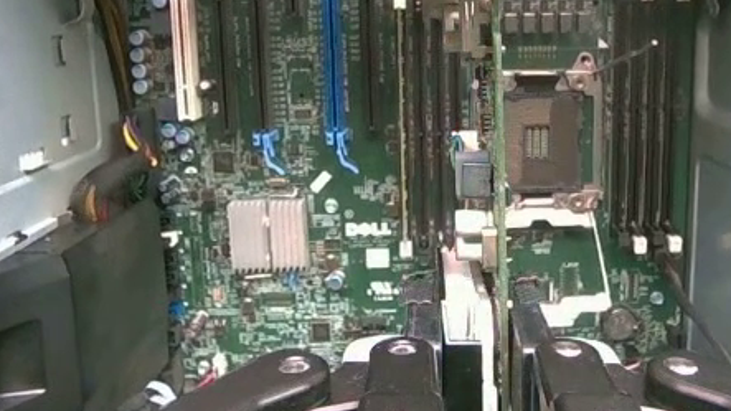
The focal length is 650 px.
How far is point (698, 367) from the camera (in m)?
0.100
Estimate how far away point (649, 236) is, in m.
0.377
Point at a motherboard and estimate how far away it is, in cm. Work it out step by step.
Pixel: (320, 98)
Opposite edges: (160, 143), (688, 97)
Size in pixels = sqrt((688 - 160)^2 + (143 - 97)^2) = 530 px
Physical size: about 30.5 cm
Depth = focal length * physical size / size in pixels = 650 * 30.5 / 530 = 37.4 cm
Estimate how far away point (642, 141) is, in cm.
38.0
